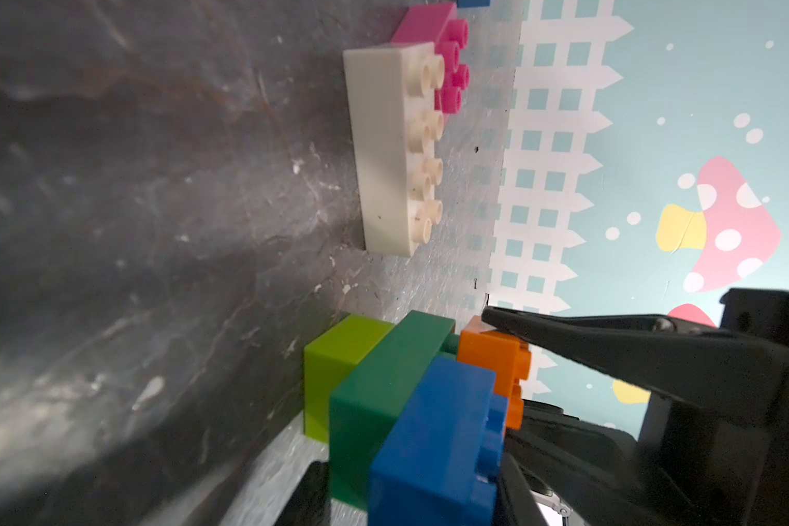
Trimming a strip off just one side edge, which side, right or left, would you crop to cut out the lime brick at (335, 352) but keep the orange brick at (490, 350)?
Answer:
left
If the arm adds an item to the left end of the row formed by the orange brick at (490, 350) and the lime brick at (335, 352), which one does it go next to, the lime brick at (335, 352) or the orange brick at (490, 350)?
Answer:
the lime brick
